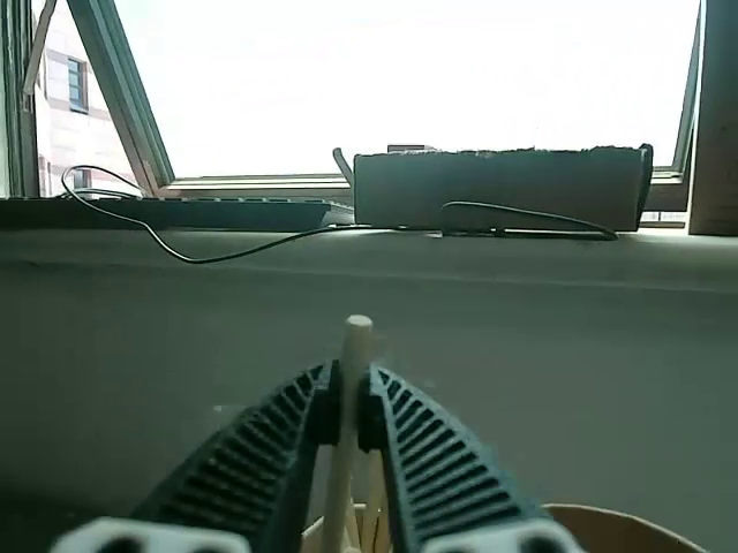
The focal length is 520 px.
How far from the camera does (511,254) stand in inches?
12.84

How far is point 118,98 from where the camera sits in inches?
29.95

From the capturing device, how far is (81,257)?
444 millimetres

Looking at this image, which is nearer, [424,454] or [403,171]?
[424,454]

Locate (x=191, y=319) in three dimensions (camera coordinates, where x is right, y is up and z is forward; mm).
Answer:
(-160, -36, 438)

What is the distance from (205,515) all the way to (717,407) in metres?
0.341

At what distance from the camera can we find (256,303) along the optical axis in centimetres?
41.5

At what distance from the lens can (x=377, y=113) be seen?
74.3 centimetres

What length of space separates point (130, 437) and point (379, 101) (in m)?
0.521

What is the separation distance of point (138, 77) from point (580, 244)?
28.44 inches

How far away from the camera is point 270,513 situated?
8.0cm

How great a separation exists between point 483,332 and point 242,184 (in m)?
0.596

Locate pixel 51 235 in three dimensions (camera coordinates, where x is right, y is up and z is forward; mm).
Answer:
(-283, 35, 445)

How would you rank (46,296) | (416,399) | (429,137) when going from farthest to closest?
(429,137)
(46,296)
(416,399)

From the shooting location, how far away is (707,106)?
353 millimetres

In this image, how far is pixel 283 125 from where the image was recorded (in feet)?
2.591

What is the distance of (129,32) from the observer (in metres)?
0.747

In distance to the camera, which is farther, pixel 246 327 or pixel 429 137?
pixel 429 137

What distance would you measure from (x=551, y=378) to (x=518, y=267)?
8.3cm

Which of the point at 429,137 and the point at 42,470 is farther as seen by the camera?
the point at 429,137

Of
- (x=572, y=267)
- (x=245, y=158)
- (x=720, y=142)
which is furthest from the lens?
(x=245, y=158)

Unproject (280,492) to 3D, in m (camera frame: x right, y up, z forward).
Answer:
(-0.017, -0.035, 0.085)

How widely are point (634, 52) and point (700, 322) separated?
1.441ft
